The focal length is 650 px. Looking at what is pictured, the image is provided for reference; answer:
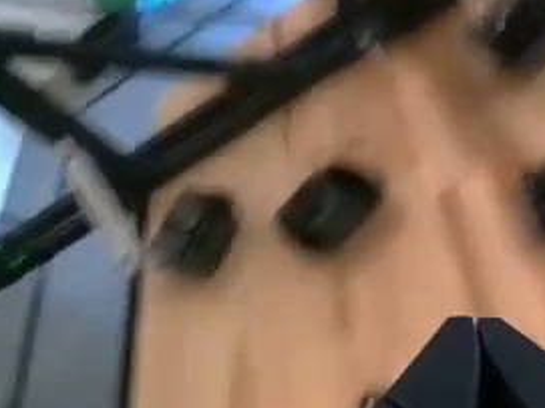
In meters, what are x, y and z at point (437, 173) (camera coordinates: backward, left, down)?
(-0.504, -0.130, -0.024)

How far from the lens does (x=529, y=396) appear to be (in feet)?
0.23

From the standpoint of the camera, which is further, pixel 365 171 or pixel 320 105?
pixel 320 105

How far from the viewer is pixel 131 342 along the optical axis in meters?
0.65

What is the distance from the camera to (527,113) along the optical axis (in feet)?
1.55

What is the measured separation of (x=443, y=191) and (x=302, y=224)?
0.12 m

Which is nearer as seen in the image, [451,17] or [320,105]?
[451,17]

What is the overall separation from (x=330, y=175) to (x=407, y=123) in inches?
3.20

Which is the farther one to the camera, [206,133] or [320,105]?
[206,133]

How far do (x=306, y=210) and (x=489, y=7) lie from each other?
0.25 meters

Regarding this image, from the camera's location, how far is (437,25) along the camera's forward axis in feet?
2.00

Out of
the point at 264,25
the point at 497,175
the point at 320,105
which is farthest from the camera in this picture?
the point at 264,25

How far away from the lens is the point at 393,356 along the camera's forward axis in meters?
0.44

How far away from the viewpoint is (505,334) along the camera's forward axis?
91 millimetres

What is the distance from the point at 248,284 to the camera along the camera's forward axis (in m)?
0.58

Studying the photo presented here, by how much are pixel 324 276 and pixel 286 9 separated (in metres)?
0.41

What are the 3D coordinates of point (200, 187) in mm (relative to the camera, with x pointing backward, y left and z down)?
(-723, 72, -16)

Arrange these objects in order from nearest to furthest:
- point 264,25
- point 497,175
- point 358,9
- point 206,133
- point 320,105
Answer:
point 358,9 → point 497,175 → point 320,105 → point 206,133 → point 264,25

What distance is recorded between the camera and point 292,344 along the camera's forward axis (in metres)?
0.51

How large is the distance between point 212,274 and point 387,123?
0.696ft

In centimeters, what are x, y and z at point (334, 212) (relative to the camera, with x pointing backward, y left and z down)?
(-53.5, -5.2, 0.7)

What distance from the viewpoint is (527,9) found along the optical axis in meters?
0.49

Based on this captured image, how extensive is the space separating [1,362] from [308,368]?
2.15 m
